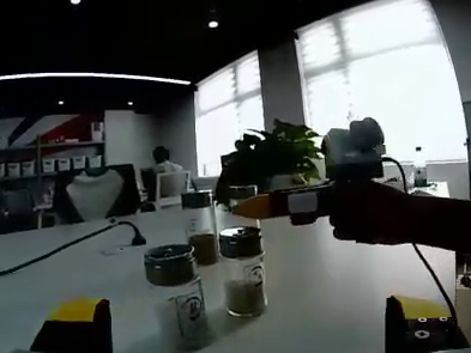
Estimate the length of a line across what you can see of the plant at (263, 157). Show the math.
Real size ≈ 45.0 cm
Edges: (222, 170), (315, 143)
Size in pixels = sqrt((315 - 222)^2 + (170 - 143)^2) = 97 px
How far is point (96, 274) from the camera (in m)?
0.349
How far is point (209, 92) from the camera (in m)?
4.057
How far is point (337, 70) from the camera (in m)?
2.379
